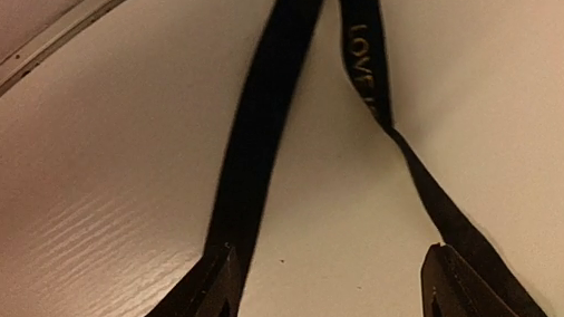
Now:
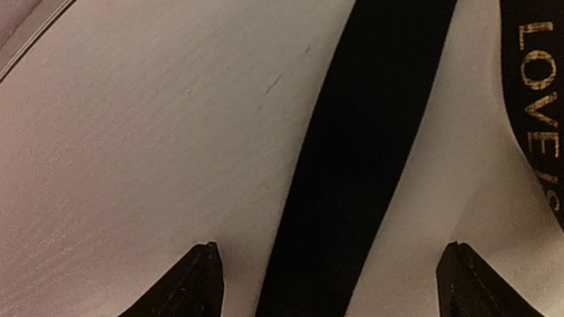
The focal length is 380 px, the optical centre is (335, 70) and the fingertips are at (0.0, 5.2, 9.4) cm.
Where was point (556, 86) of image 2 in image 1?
[366, 50]
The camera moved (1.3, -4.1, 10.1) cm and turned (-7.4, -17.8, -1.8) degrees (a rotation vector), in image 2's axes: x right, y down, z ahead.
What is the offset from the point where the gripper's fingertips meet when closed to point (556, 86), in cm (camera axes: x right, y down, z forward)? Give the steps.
Same point in image 1: (366, 50)
Lens distortion: large, but it has little effect on this depth
With the camera's turn undone = (366, 50) rotated by (7.4, 17.8, 1.8) degrees = (495, -1)
Shift in y = -1 - 86 = -87 px
Pixels from centre = -1 - 70 = -71 px
Depth = (focal length * move down - pixels from centre * move ahead) / shift = (380 * (-4.1) - (-71) * 10.1) / (-87) = (-1558 - (-717.1)) / (-87) = -840.9 / (-87) = 9.7 cm
Right of the camera ≈ 6.4 cm
Down from the camera ≈ 0.5 cm
From the fingertips = (right, down, depth) - fingertips = (6.4, 0.5, 9.7) - (0.0, 5.2, 9.4) = (6.4, -4.7, 0.3) cm
Between the fingers? no
